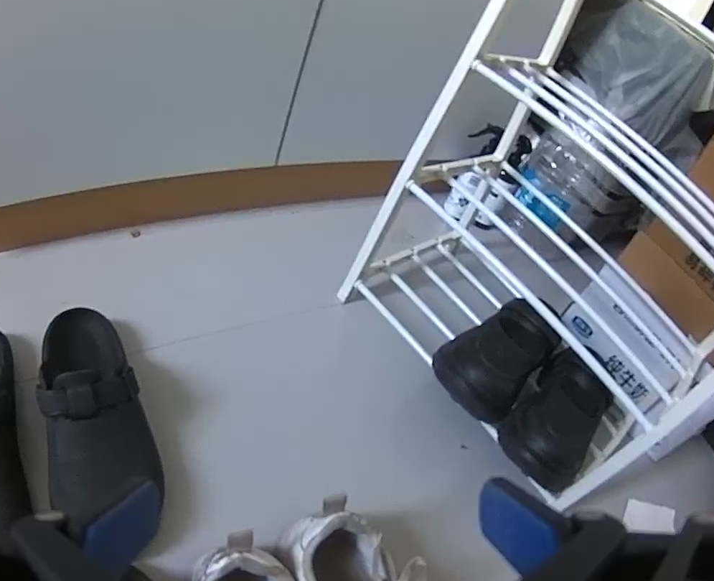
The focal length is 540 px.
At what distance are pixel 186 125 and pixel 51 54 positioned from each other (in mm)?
211

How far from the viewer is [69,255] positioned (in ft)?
2.17

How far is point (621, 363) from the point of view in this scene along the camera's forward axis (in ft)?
2.44

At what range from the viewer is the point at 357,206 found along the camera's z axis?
36.78 inches

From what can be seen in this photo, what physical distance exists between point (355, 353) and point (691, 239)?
0.44 m

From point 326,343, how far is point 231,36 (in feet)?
1.35

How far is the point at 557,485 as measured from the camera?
0.56 m

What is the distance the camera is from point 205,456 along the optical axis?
0.54 meters

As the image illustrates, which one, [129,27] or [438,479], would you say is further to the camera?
[438,479]

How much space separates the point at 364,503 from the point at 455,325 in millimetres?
336

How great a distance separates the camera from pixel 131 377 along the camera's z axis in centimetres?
49.4

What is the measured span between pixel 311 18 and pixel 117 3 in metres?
0.24

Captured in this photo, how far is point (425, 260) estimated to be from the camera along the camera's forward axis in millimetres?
886

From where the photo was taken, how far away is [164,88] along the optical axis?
1.911ft

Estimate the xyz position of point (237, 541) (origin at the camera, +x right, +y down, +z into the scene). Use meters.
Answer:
(-0.092, 0.196, 0.376)

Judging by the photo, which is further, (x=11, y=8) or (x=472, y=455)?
(x=472, y=455)

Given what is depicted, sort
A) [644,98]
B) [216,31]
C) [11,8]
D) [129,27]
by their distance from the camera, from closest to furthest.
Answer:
[11,8] < [129,27] < [216,31] < [644,98]

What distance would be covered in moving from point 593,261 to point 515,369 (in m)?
0.59

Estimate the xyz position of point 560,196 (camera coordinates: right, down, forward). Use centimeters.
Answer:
(37.0, -17.8, 91.4)

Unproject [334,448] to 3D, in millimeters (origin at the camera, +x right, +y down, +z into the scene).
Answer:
(-26, 182, 594)

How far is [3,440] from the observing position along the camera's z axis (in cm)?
41.1

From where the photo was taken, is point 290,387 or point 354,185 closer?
point 290,387

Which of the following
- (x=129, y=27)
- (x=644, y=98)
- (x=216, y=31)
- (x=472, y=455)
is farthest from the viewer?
(x=644, y=98)
